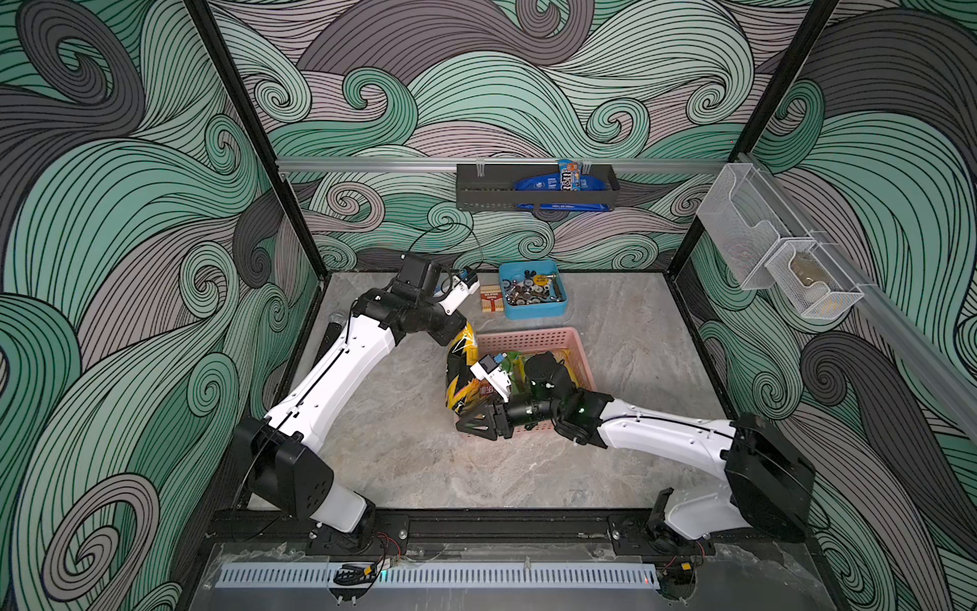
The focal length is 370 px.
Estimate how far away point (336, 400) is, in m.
0.462
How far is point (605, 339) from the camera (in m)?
1.073
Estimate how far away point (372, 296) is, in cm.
55.1
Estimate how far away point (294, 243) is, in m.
1.114
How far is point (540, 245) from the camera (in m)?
1.210
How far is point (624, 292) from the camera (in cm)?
118.9
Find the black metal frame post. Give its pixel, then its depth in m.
(280, 188), 1.003 m
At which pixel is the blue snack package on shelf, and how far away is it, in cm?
(569, 177), 91.5 cm
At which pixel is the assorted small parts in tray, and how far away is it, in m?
(534, 289), 1.173 m
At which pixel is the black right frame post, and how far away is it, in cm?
(687, 237), 115.6 cm
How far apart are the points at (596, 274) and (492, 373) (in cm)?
71.1
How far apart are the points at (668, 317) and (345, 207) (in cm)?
102.0
